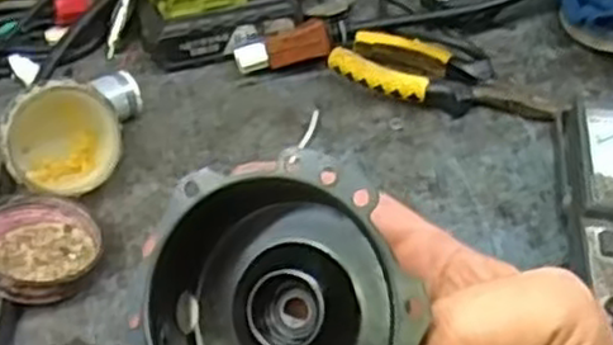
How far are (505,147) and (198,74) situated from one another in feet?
0.660

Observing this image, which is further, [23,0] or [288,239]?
[23,0]

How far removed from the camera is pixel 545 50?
1.968ft

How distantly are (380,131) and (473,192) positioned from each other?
0.234 feet

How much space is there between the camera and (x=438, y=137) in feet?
1.765

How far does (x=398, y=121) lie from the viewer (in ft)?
1.800

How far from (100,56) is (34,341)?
23.2 cm

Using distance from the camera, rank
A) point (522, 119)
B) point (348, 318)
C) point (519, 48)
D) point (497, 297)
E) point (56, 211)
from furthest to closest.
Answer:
point (519, 48), point (522, 119), point (56, 211), point (348, 318), point (497, 297)

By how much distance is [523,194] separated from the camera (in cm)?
50.1

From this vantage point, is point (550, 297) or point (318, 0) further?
point (318, 0)

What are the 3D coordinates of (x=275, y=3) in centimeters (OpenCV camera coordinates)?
(-2.0, -11.0, 58.6)

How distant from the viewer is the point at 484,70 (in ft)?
1.852

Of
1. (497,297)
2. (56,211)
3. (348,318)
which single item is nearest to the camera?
(497,297)

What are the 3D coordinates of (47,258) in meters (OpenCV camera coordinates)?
(-0.131, 0.043, 0.457)

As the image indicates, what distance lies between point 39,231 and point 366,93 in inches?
8.46

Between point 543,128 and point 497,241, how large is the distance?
0.322 ft

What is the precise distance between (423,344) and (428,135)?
11.19 inches

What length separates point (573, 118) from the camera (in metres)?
0.492

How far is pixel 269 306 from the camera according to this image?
310mm

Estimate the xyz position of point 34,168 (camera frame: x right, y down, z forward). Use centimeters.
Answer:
(-15.0, -0.2, 49.6)

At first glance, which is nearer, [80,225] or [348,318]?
[348,318]

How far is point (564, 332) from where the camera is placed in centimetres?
26.6

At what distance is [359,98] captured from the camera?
56.1cm
